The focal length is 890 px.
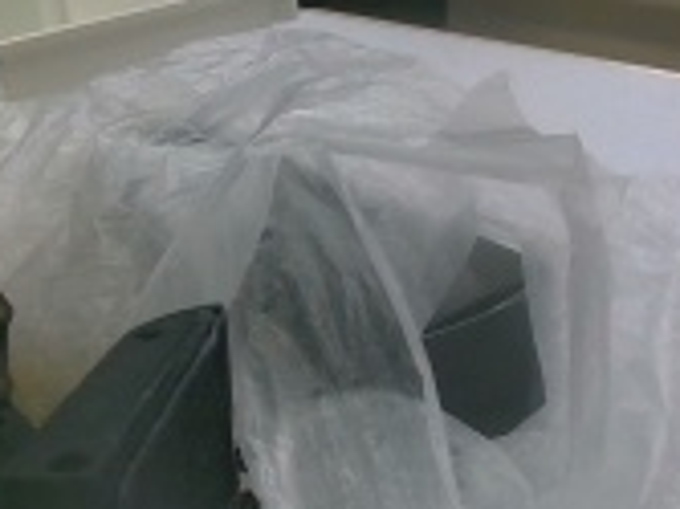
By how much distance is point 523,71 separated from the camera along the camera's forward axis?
0.58 m

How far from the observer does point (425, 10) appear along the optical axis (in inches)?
61.91

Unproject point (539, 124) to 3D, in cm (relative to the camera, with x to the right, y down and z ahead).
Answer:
(11.2, -7.2, 49.0)

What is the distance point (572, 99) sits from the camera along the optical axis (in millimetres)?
521

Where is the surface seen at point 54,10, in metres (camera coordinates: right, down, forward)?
(-0.210, -0.181, 0.694)

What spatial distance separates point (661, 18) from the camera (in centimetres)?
161.1

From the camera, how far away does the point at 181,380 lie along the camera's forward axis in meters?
0.09

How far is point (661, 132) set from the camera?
0.46 meters

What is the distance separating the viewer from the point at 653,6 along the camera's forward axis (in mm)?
1615

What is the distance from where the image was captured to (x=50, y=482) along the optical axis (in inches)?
2.65

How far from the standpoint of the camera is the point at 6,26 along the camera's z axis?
0.68 m
